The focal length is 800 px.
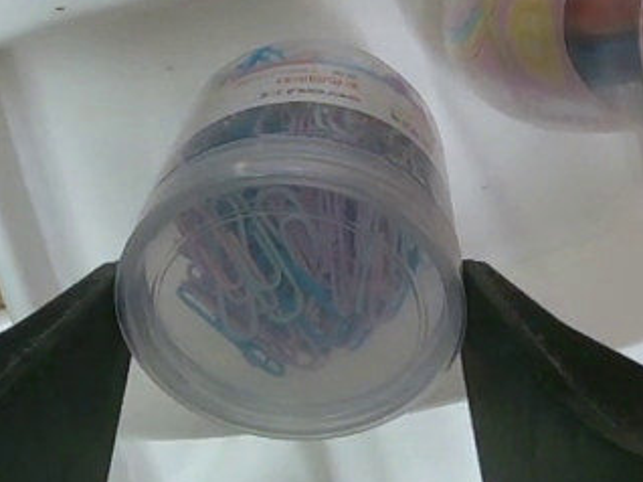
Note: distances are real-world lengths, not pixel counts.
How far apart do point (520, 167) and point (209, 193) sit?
0.103 meters

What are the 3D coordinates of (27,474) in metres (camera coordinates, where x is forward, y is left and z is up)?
(0.099, 0.036, -0.028)

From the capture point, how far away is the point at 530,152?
203 mm

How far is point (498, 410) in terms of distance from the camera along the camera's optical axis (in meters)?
0.118

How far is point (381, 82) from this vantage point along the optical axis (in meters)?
0.156

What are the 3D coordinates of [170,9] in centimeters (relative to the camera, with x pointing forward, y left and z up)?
(17.9, 3.5, 5.3)

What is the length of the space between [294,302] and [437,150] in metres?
0.047

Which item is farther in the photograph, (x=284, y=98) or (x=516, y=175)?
(x=516, y=175)

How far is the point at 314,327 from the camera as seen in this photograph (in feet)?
0.451

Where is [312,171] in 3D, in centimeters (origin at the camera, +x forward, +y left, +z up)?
(12.7, 0.1, 1.1)

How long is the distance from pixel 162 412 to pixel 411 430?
0.071 m

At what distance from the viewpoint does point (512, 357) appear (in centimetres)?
10.7

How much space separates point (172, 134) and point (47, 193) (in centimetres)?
3.2

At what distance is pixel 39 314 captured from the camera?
11.8 cm

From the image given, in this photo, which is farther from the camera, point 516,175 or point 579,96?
point 516,175

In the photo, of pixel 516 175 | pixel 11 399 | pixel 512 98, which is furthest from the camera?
pixel 516 175

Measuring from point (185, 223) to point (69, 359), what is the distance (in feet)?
0.096

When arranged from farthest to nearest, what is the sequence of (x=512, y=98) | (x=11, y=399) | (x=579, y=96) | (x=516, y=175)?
(x=516, y=175) → (x=512, y=98) → (x=579, y=96) → (x=11, y=399)

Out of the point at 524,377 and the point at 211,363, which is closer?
the point at 524,377

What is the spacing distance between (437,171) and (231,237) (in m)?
0.043

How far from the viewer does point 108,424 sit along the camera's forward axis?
13.3cm

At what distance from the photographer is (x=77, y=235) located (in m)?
0.194

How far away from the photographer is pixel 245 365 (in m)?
0.141
